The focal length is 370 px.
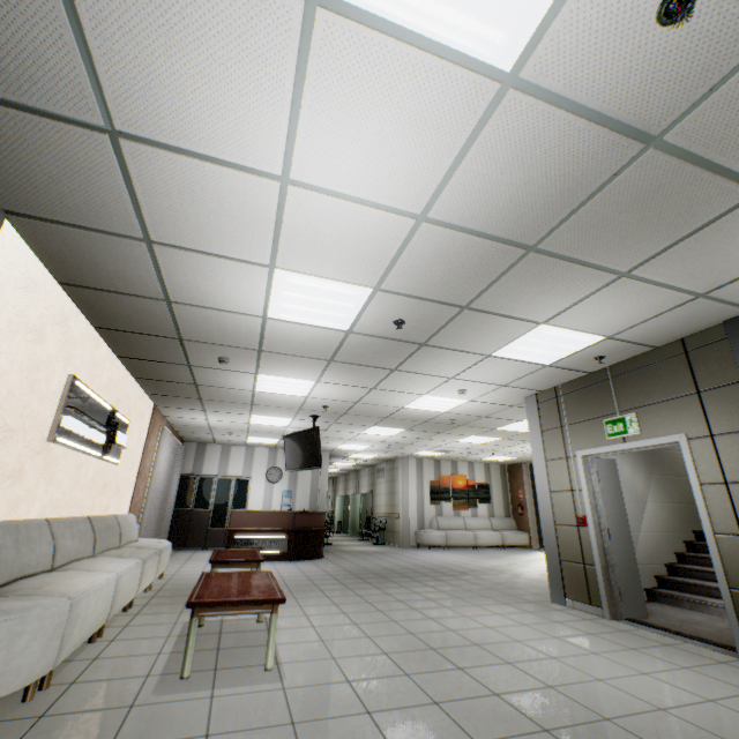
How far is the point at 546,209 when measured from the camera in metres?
2.64

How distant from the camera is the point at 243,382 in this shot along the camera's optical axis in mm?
6453

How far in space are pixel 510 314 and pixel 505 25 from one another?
2732 millimetres

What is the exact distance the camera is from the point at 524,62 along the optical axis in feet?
5.89

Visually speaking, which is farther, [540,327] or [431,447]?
[431,447]

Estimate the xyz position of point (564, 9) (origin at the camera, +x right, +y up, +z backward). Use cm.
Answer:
(84, 155, -159)

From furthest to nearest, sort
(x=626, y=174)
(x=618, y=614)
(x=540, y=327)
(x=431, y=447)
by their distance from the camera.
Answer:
(x=431, y=447) → (x=618, y=614) → (x=540, y=327) → (x=626, y=174)

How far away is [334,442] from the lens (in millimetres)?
12031

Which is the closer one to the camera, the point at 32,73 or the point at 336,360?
the point at 32,73

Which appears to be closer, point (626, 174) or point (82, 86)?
point (82, 86)

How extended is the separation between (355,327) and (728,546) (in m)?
4.53

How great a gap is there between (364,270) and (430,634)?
155 inches

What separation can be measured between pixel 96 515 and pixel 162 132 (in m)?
5.31

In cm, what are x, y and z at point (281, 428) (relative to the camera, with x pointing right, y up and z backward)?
(-242, -163, -1013)

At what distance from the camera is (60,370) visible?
397 cm

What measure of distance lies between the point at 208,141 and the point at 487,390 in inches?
221

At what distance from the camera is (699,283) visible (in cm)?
342

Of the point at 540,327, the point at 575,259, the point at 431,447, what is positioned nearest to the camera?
the point at 575,259

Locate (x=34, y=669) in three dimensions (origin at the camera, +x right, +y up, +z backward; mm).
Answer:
(-2204, -1969, -2428)

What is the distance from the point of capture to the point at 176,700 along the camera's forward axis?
2.55 meters

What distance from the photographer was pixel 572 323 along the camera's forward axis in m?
4.20

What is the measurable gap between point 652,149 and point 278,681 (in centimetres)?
447

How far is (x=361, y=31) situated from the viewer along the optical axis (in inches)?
66.2
